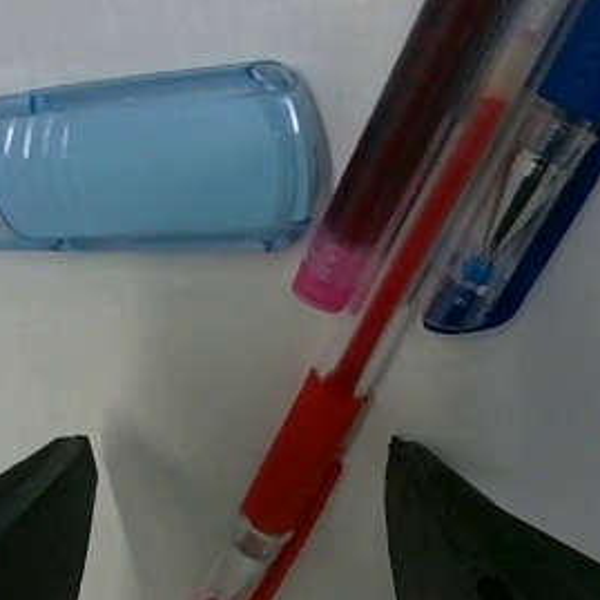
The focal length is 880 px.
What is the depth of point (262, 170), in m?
0.123
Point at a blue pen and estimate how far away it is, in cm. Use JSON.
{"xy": [587, 88], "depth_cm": 11.5}
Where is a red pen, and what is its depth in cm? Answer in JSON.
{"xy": [311, 444], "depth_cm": 14.4}
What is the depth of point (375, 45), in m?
0.125
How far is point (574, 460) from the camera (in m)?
0.143
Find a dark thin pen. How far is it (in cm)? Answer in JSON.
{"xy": [442, 32], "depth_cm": 11.6}
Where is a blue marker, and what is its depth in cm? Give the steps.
Position in the image: (74, 159)
Endpoints: (58, 85), (79, 251)
Size in the image = sqrt((79 - 58)**2 + (251 - 85)**2) = 167 px
Real size ~ 2.5 cm
Depth = focal length * real size / size in the image = 880 * 2.5 / 167 = 13.2 cm
